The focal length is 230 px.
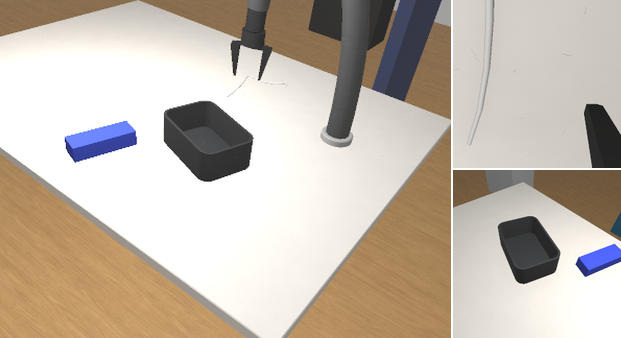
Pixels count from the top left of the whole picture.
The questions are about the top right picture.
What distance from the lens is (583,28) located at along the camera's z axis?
0.380ft

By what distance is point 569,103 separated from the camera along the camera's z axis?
16.2cm

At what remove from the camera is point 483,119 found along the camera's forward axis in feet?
0.585

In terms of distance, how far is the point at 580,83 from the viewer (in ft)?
0.480

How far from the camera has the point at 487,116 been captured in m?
0.175

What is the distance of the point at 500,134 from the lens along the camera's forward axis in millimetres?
195

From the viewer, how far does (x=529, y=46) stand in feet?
0.407
